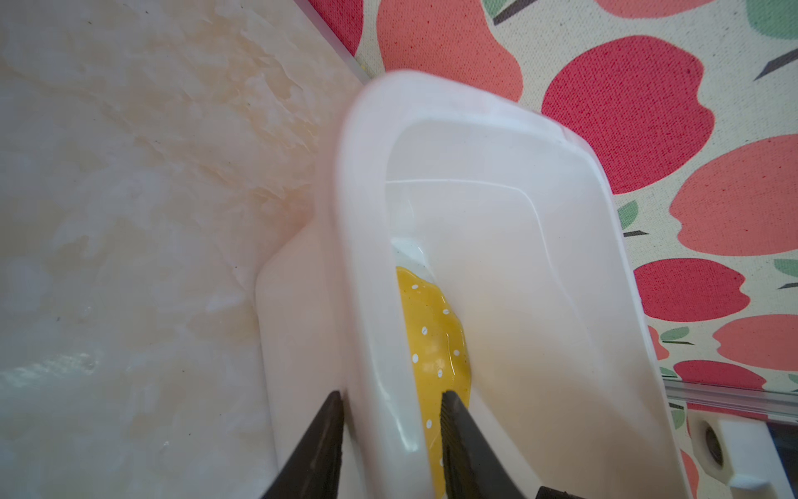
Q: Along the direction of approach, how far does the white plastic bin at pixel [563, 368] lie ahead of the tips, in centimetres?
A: 9.5 cm.
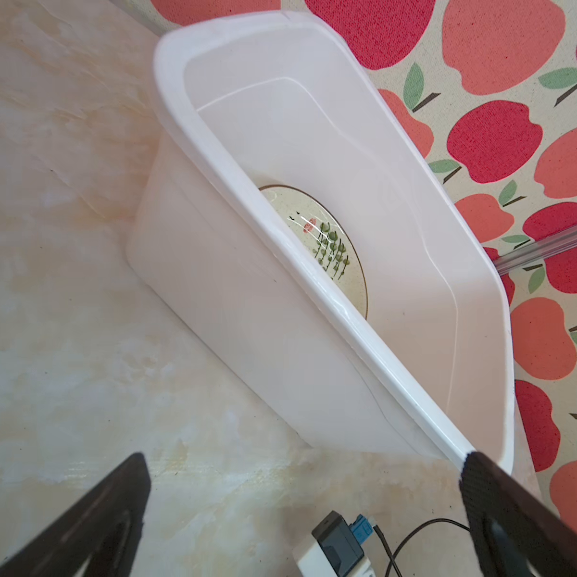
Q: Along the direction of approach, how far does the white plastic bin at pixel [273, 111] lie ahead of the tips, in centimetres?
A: 29.9 cm.
